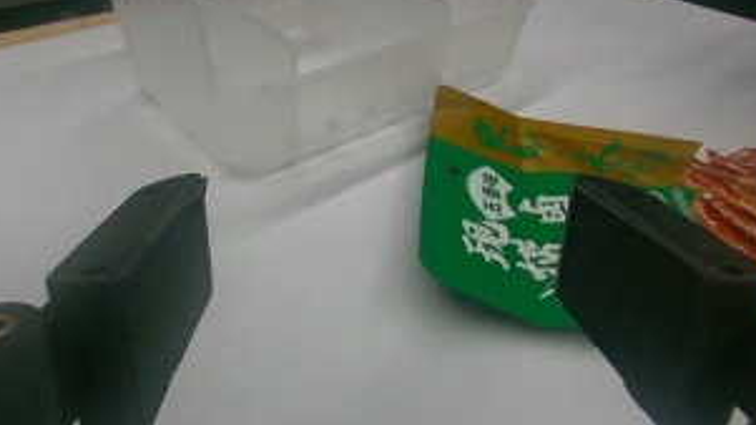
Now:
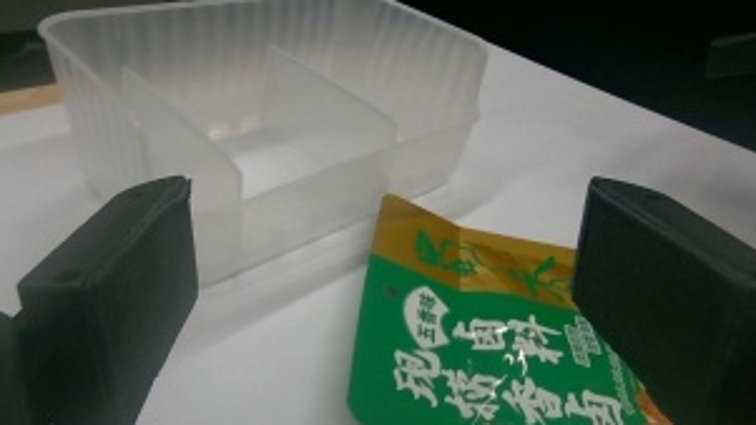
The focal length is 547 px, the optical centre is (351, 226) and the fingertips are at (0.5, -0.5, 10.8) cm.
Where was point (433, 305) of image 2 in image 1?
[496, 183]
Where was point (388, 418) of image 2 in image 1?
[463, 278]
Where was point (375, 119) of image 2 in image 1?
[426, 2]
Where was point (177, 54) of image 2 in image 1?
out of view
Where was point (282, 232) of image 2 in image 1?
[338, 119]
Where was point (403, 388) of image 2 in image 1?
[473, 252]
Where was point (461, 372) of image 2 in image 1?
[531, 241]
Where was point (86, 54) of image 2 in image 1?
out of view
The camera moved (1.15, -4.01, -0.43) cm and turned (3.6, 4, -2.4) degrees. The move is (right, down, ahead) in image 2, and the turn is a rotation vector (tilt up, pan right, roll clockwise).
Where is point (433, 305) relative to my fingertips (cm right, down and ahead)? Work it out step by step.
Match in image 1: (496, 183)
Lens distortion: small
With the camera's turn undone = (496, 183) rotated by (-3.6, -4, 2.4) degrees = (456, 223)
Disparity in y = 223 - 305 = -82 px
Pixels from centre = 223 - 226 = -3 px
Depth = (focal length * move down - pixels from centre * move ahead) / disparity = (547 * (-4.01) - (-3) * (-0.43)) / (-82) = (-2193.47 - 1.29) / (-82) = -2194.76 / (-82) = 26.8 cm
Right of the camera = (x - centre x) * depth / focal length = (433 - 351) * 26.8 / 547 = 4.0 cm
Down from the camera = (y - centre y) * depth / focal length = (305 - 226) * 26.8 / 547 = 3.9 cm
From the fingertips = (right, down, depth) - fingertips = (4.0, 3.9, 26.8) - (0.5, -0.5, 10.8) = (3.5, 4.4, 16.0) cm
Is that point where the fingertips would close? no
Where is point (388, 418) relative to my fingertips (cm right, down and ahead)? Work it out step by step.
Match in image 1: (463, 278)
Lens distortion: small
With the camera's turn undone = (463, 278) rotated by (-3.6, -4, 2.4) degrees = (421, 316)
Disparity in y = 316 - 418 = -102 px
Pixels from centre = 316 - 226 = 90 px
Depth = (focal length * move down - pixels from centre * move ahead) / disparity = (547 * (-4.01) - 90 * (-0.43)) / (-102) = (-2193.47 - (-38.7)) / (-102) = -2154.77 / (-102) = 21.1 cm
Right of the camera = (x - centre x) * depth / focal length = (388 - 351) * 21.1 / 547 = 1.4 cm
Down from the camera = (y - centre y) * depth / focal length = (418 - 226) * 21.1 / 547 = 7.4 cm
From the fingertips = (right, down, depth) - fingertips = (1.4, 7.4, 21.1) - (0.5, -0.5, 10.8) = (0.9, 7.9, 10.3) cm
Is that point where the fingertips would close? no
